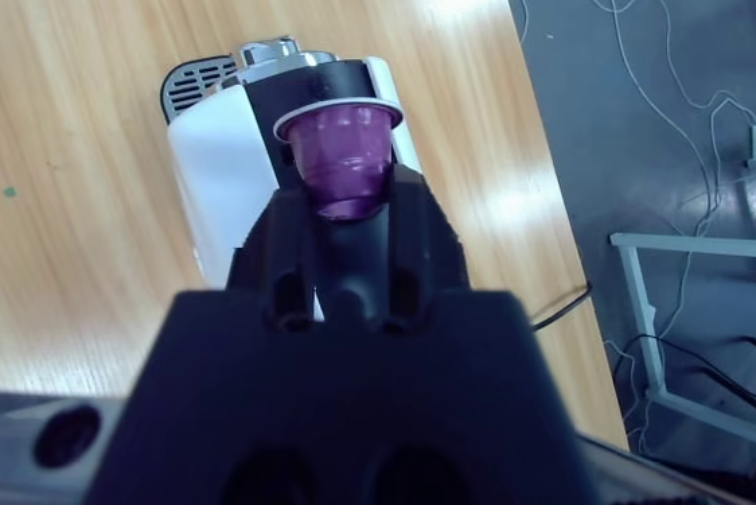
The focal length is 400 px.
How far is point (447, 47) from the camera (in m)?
0.44
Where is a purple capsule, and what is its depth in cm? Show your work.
Pixel: (338, 152)
Edges: (339, 104), (339, 221)
Size in the image = 221 - 104 = 117 px
Actual size ≈ 3.2 cm
Distance from the camera = focal length × actual size / size in the image = 400 × 3.2 / 117 = 10.9 cm
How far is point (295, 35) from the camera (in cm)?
37.0
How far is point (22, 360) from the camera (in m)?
0.28
